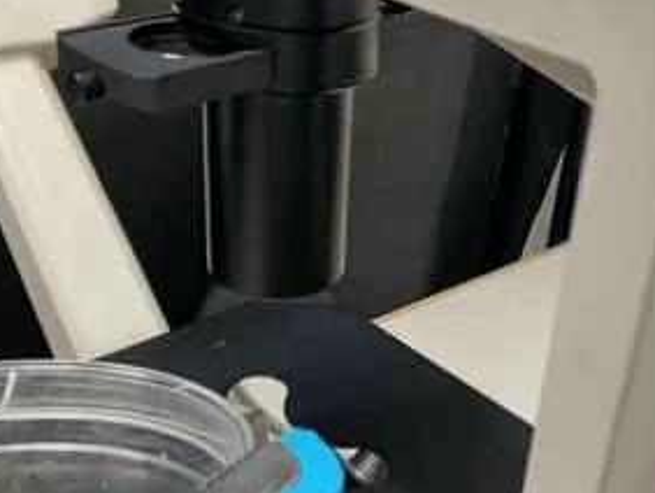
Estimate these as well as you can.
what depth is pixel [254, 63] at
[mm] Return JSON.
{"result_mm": 294}
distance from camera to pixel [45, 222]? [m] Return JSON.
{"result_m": 0.463}
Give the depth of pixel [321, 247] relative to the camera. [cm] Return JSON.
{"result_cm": 33.7}
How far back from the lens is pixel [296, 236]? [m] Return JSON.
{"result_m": 0.330}
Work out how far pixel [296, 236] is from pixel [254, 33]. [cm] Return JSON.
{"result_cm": 6.5}
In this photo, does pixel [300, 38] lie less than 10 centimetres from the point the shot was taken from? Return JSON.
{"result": false}
